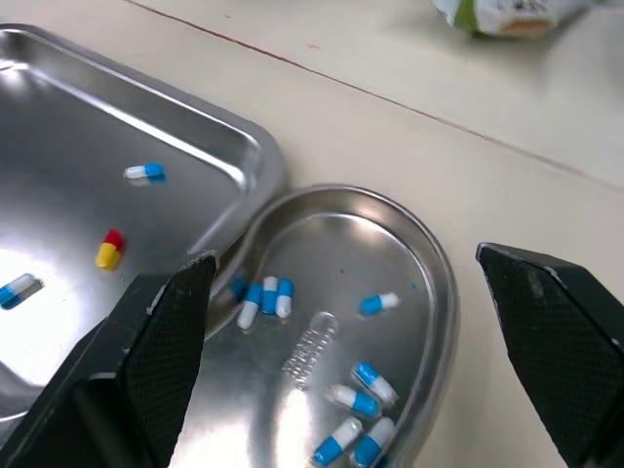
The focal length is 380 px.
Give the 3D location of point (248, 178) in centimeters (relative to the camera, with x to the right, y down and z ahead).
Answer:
(-4.0, -3.4, 23.4)

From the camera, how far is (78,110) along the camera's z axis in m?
0.28

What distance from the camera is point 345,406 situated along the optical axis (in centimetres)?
16.5

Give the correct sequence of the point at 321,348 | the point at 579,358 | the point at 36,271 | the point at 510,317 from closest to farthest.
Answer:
the point at 579,358 → the point at 510,317 → the point at 321,348 → the point at 36,271

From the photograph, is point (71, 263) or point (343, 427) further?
point (71, 263)

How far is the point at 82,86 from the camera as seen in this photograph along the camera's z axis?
293mm

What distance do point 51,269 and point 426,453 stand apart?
21.0 cm

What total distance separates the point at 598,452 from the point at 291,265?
15.4 centimetres

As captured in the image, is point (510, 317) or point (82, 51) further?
point (82, 51)

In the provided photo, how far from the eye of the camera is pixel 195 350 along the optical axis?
0.08m

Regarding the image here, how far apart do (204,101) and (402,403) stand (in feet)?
0.71

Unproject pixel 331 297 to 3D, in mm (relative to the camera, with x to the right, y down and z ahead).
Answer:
(9, 32, 196)

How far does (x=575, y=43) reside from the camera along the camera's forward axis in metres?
0.33

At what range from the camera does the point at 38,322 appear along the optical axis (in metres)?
0.19

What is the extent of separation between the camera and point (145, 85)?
266mm

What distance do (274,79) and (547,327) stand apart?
277 mm

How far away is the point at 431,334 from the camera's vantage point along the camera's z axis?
0.17m

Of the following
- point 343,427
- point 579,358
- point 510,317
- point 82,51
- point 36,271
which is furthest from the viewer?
point 82,51

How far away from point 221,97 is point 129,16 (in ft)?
0.54

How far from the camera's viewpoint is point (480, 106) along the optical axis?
0.921ft

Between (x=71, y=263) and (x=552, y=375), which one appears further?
(x=71, y=263)

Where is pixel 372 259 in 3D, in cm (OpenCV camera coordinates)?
(3.2, 1.4, 20.4)

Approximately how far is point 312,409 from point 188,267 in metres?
0.11
